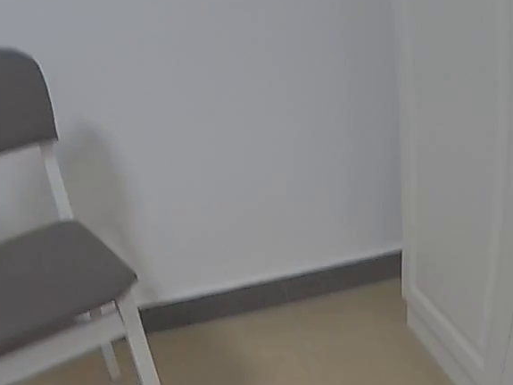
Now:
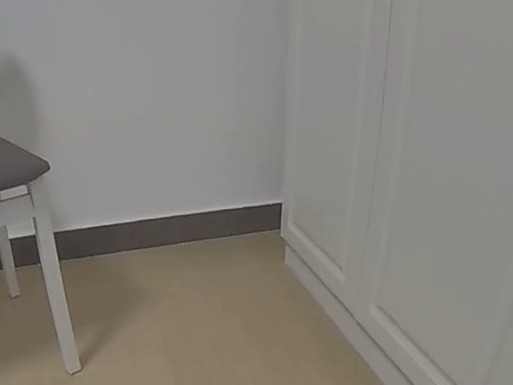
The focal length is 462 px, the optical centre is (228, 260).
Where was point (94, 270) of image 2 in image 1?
[198, 343]
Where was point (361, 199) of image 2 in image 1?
[505, 279]
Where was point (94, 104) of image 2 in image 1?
[182, 167]
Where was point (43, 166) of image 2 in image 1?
[128, 277]
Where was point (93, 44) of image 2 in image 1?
[174, 103]
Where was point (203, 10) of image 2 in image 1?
[293, 49]
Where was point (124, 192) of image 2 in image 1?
[224, 257]
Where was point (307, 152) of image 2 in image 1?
[430, 210]
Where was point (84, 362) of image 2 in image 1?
out of view
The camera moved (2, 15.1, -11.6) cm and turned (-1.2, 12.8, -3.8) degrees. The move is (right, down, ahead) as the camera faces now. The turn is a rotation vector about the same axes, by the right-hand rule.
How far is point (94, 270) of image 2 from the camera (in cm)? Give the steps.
In image 1: (198, 343)
Lens distortion: small
Corrected for the turn = (198, 343) rotated by (1.2, -12.8, 3.8) degrees = (86, 331)
Parallax in y = 331 − 270 = 61 px
Pixels from centre = 331 − 260 = 71 px
Depth = (focal length × move down − pixels from centre × move ahead) ÷ parallax = (462 × 15.1 − 71 × (-11.6)) ÷ 61 = (6976.2 − (-823.6)) ÷ 61 = 7799.8 ÷ 61 = 127.9 cm
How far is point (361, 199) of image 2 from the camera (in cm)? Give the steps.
In image 1: (505, 279)
Lens distortion: too large to triangulate
Depth by eye ≈ 83.5 cm
